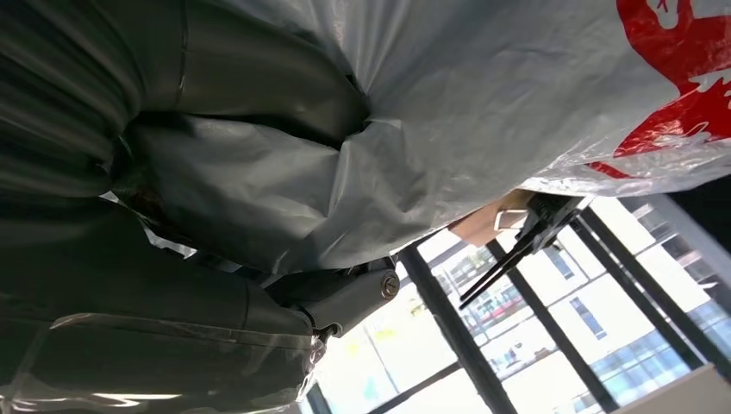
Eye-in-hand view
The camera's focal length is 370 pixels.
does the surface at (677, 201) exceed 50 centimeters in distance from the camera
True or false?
false

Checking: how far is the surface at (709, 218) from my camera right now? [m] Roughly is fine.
0.25

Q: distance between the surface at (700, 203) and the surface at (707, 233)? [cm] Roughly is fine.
2

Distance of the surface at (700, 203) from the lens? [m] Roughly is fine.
0.26

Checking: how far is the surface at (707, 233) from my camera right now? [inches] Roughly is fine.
10

